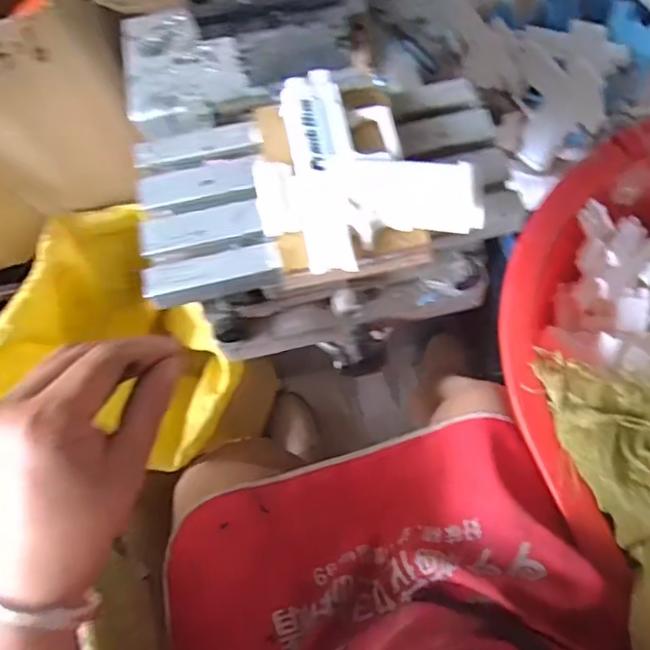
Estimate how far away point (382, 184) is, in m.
0.339
